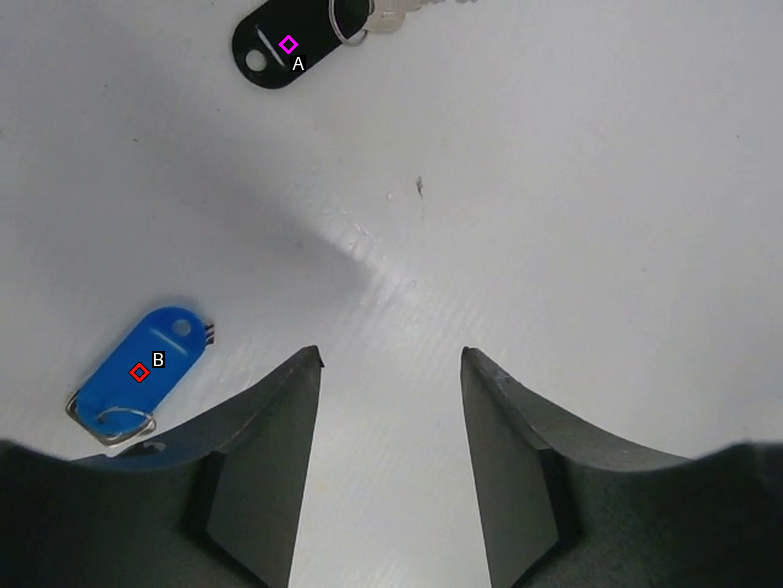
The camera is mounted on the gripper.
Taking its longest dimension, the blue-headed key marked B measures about 52 mm.
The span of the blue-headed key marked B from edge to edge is 22 mm.
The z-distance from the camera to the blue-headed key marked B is 155 mm.
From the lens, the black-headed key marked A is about 146 mm away.
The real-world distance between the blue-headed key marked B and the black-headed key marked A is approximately 114 mm.
